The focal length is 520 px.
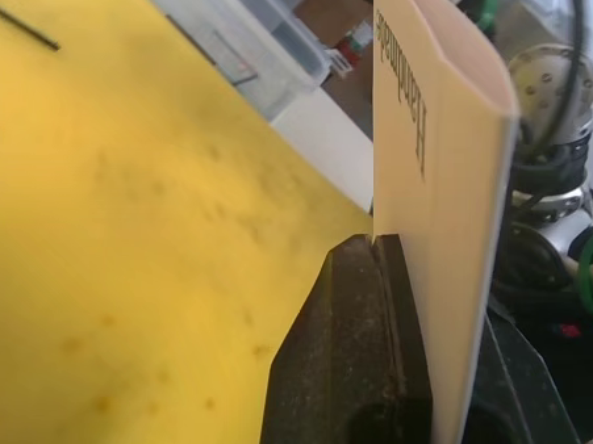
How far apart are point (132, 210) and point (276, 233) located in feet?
0.337

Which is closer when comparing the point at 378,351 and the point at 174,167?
the point at 378,351

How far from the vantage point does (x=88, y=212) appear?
0.765ft

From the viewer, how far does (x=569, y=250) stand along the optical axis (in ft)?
1.188

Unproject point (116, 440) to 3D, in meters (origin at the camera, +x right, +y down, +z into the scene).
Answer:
(-0.060, 0.073, 0.180)

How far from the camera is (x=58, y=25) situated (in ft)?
0.982

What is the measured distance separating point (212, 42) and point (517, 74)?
0.877ft

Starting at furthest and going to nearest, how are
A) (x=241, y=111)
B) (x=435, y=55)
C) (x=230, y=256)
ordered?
(x=241, y=111)
(x=230, y=256)
(x=435, y=55)

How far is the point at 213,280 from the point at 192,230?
30 millimetres

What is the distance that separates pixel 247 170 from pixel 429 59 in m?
0.296

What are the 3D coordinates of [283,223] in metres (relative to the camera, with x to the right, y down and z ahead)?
(-0.009, 0.001, 0.343)

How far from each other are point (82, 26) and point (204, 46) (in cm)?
13.1

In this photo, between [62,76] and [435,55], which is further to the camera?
[62,76]

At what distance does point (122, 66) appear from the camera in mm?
323

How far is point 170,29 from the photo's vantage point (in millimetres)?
405

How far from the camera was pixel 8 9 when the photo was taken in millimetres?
277

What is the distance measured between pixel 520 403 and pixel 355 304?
0.075 feet

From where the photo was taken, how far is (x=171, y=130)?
12.46 inches

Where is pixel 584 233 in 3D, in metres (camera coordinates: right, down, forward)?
(0.209, 0.008, 0.362)

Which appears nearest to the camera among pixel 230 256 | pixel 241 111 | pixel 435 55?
pixel 435 55

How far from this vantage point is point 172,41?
396 mm

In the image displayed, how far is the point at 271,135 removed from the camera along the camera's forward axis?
41.3 cm
